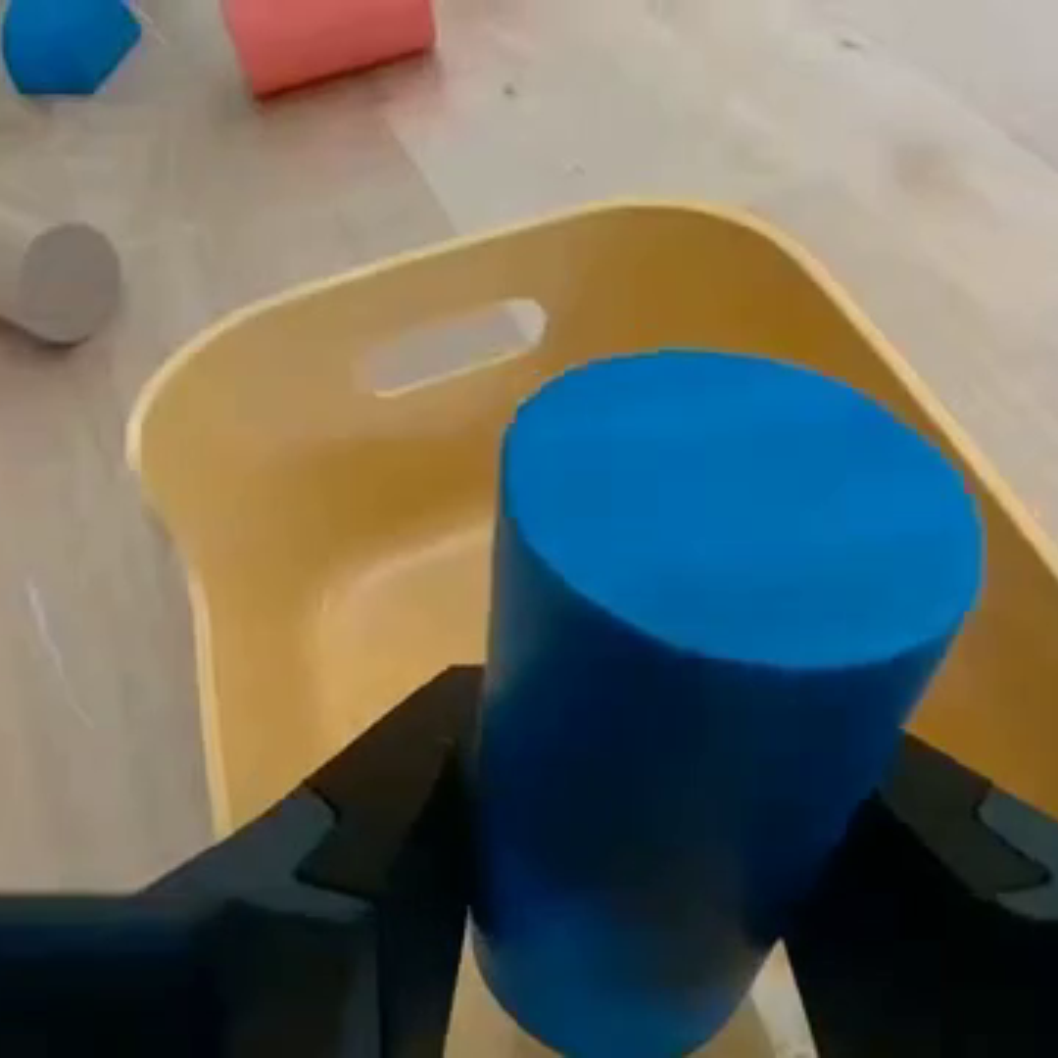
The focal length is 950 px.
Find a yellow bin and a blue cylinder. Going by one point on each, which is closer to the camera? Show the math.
Yellow bin: at (318, 480), depth ≈ 16.8 cm
Blue cylinder: at (736, 556), depth ≈ 5.9 cm
Comparison: 5.9 < 16.8
Closer to the camera: blue cylinder
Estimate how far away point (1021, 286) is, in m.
0.21
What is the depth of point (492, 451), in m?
0.18
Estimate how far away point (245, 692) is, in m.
0.14
